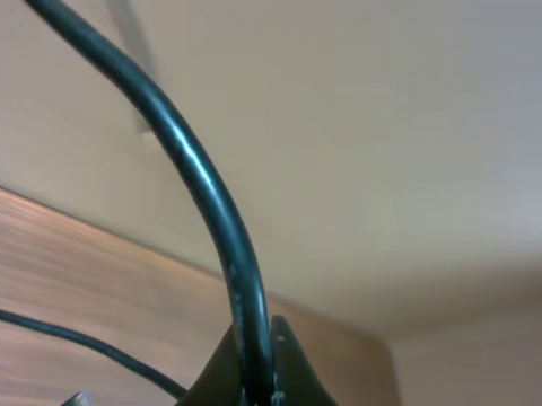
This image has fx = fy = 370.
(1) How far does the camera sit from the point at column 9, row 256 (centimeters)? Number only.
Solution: 44.8
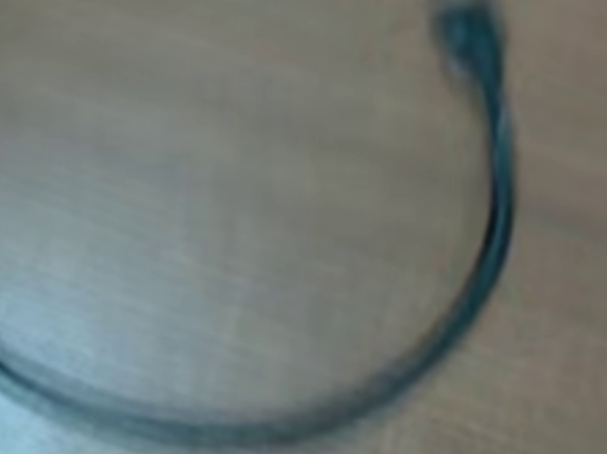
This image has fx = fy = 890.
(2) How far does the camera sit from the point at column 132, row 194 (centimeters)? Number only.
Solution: 21.5
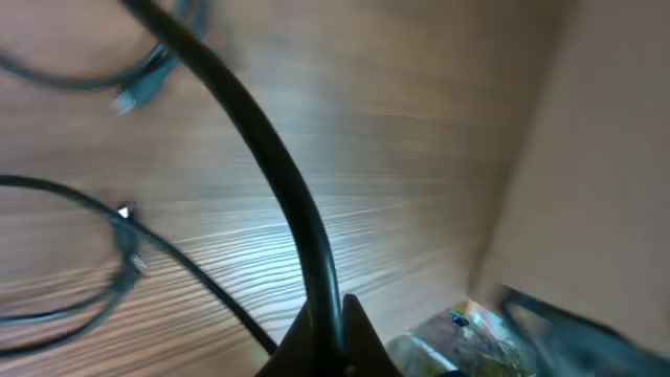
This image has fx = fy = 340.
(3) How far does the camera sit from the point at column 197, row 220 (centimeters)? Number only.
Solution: 29.1
